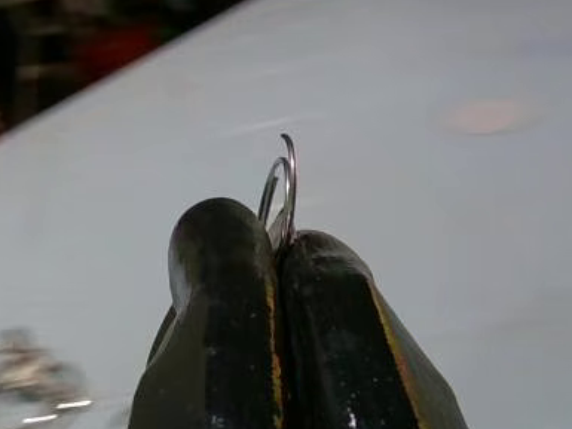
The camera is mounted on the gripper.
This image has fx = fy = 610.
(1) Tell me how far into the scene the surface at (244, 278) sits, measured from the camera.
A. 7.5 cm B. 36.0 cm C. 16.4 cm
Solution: A
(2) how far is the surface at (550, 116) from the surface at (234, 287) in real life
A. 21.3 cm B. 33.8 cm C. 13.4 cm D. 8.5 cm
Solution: B
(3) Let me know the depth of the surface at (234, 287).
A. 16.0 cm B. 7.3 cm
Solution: B
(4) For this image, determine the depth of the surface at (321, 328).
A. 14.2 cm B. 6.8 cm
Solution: B
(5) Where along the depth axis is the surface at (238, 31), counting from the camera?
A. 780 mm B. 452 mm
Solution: A
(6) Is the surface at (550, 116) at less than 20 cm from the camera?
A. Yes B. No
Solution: B
